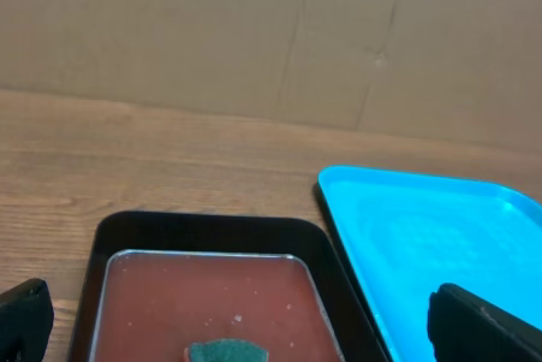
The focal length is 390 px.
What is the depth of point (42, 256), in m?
0.310
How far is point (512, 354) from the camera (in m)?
0.068
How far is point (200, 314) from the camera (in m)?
0.286
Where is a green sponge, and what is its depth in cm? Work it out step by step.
Pixel: (227, 360)
Opposite edges: (189, 358), (267, 358)
Apparent size = 267 - 189 = 78 px
True size ≈ 4.7 cm
Depth = focal length * true size / apparent size = 390 * 4.7 / 78 = 23.5 cm
